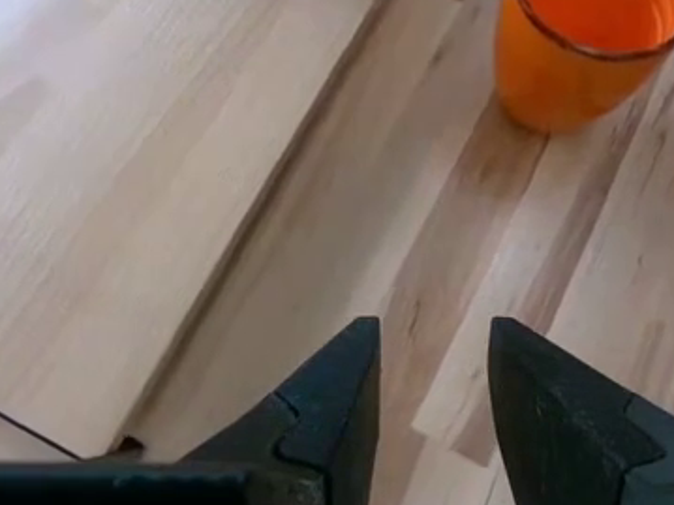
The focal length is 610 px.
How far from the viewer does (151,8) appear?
13.26 inches

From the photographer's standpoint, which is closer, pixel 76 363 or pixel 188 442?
pixel 76 363

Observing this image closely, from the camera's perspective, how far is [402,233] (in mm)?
343

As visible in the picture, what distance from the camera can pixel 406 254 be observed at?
0.340 m

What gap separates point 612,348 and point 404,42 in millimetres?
220

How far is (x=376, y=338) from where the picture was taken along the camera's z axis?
9.6 cm

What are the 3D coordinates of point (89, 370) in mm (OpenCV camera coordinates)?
(-112, 54, 287)

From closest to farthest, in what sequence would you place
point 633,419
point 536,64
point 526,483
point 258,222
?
point 633,419 → point 526,483 → point 536,64 → point 258,222

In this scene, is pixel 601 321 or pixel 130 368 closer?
pixel 130 368

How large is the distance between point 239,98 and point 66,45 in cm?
9.8

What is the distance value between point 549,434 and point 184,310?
0.239 m

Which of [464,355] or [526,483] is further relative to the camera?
[464,355]

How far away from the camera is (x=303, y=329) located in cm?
33.2

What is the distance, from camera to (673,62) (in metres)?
0.363

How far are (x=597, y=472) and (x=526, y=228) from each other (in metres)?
0.291

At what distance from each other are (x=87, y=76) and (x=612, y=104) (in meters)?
0.275

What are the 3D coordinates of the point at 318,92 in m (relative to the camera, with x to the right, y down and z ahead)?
(-0.009, -0.084, 0.320)

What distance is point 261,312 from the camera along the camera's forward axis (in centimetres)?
33.5

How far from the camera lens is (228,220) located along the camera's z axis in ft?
0.995

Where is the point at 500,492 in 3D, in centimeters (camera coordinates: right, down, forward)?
(8.3, 12.2, 30.3)

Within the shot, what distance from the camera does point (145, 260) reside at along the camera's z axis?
30.0cm

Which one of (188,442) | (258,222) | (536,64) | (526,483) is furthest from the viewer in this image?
(258,222)

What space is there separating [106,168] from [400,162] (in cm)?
15.9
